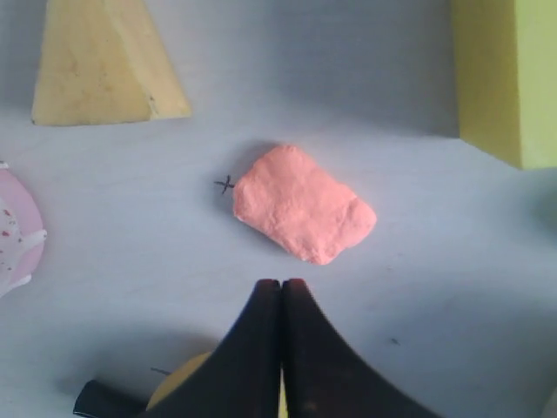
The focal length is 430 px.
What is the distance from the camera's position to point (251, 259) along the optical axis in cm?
20.4

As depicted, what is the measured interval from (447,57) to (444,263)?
8.8 centimetres

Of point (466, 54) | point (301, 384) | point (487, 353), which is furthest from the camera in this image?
point (487, 353)

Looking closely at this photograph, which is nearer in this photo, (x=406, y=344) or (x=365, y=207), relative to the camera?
(x=365, y=207)

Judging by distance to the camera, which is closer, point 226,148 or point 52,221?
point 226,148

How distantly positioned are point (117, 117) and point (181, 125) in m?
0.037

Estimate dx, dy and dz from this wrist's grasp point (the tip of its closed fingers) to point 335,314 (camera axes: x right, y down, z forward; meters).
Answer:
(0.026, 0.025, 0.086)

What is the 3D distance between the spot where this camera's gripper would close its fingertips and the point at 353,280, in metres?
0.087

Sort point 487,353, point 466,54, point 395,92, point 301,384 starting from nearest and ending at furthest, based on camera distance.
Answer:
point 301,384 < point 466,54 < point 395,92 < point 487,353

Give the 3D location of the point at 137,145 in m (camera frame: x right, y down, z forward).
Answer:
(-0.063, -0.021, 0.195)

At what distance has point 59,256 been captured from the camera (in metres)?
0.216

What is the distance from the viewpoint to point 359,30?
17.1 cm

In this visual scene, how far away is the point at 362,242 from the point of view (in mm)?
195

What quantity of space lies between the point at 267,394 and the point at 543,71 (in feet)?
0.349

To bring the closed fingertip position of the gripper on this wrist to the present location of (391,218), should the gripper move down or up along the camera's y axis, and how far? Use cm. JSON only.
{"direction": "up", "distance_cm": 2.2}

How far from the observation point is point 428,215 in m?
0.188

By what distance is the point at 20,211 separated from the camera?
18.8cm

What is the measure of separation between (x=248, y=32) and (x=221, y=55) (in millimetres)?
14

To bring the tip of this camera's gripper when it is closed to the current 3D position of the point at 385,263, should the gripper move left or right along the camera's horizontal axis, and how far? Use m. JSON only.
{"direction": "right", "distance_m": 0.048}

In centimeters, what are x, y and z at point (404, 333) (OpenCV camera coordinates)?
(6.0, 6.6, 20.4)

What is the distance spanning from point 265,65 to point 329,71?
0.026m

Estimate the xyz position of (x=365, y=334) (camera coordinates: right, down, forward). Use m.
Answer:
(0.042, 0.068, 0.207)

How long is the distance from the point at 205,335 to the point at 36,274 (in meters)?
0.091

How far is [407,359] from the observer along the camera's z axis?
0.679 ft

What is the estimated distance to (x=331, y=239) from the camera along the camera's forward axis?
0.180m

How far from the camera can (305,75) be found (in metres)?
0.178

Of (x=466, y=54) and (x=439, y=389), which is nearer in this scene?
(x=466, y=54)
